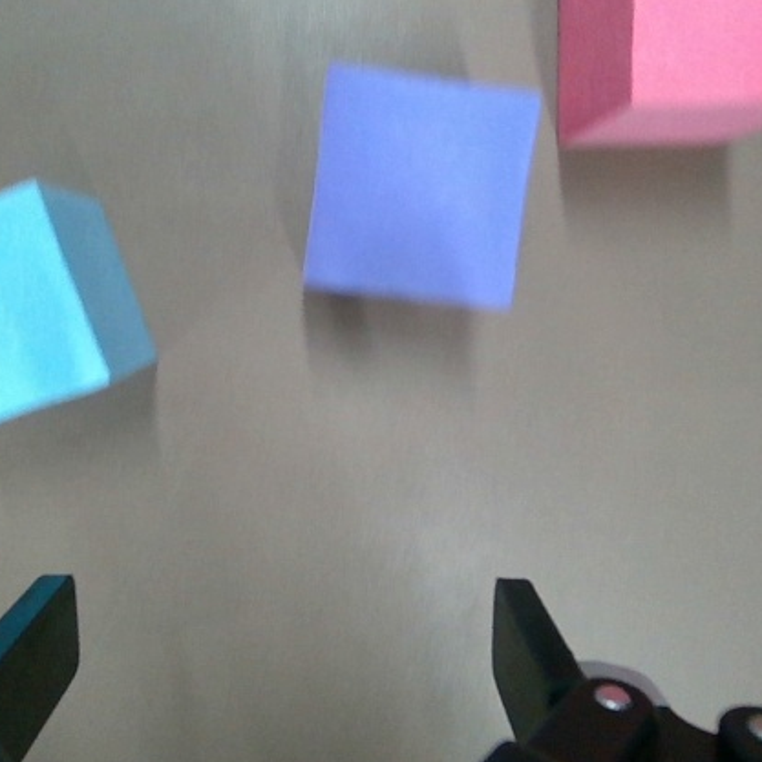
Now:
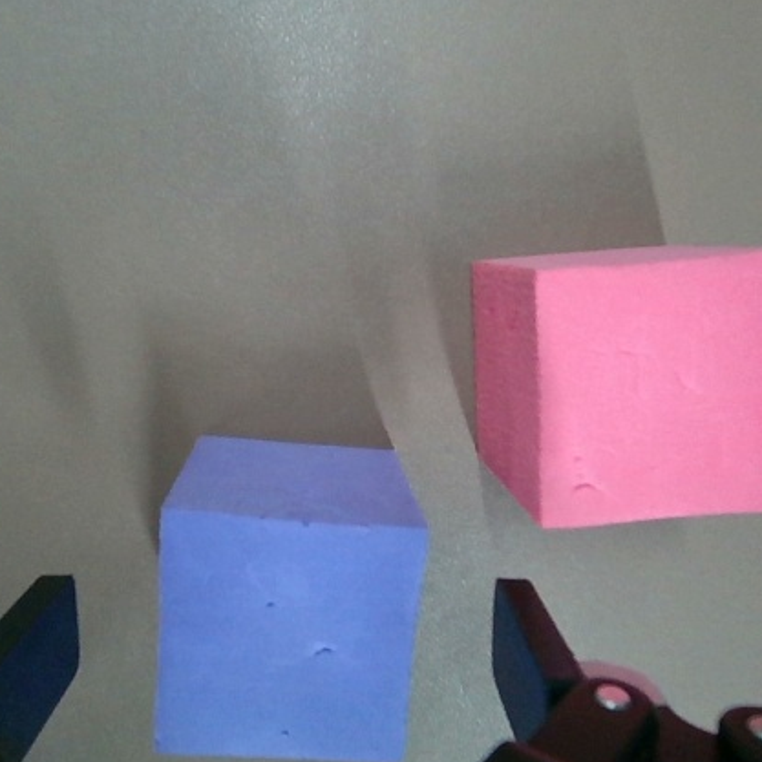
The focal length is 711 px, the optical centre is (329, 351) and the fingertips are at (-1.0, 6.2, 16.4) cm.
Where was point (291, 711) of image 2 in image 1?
[422, 246]
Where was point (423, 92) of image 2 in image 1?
out of view
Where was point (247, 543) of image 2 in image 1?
[395, 96]
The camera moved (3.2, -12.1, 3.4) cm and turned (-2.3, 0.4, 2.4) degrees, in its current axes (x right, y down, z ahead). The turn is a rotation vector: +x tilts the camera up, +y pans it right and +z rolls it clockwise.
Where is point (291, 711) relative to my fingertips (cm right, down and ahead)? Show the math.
In image 1: (422, 246)
Lens distortion: small
Corrected for the turn = (422, 246) rotated by (2.3, -0.4, -2.4) degrees = (412, 213)
Disparity in y = 213 - 711 = -498 px
Pixels from centre = 213 - 351 = -138 px
Depth = (focal length · move down - pixels from centre · move ahead) / disparity = (711 · (-12.1) - (-138) · 3.4) / (-498) = (-8603.1 - (-469.2)) / (-498) = -8133.9 / (-498) = 16.3 cm
Right of the camera = (x - centre x) · depth / focal length = (291 - 329) · 16.3 / 711 = -0.9 cm
Down from the camera = (y - centre y) · depth / focal length = (711 - 351) · 16.3 / 711 = 8.3 cm
Offset = (right, down, depth) - fingertips = (-0.9, 8.3, 16.3) - (-1.0, 6.2, 16.4) = (0.1, 2.1, -0.1) cm
If I closed now, would that point be between the fingertips? no
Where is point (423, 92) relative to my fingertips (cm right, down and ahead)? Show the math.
In image 1: out of view, so can't triangulate
Depth by eye ≈ 20.2 cm
Right of the camera = (x - centre x) · depth / focal length = (423 - 329) · 20.2 / 711 = 2.7 cm
Down from the camera = (y - centre y) · depth / focal length = (92 - 351) · 20.2 / 711 = -7.4 cm
Offset = (right, down, depth) - fingertips = (2.7, -7.4, 20.2) - (-1.0, 6.2, 16.4) = (3.7, -13.6, 3.8) cm
If I closed now, would that point be between the fingertips? no
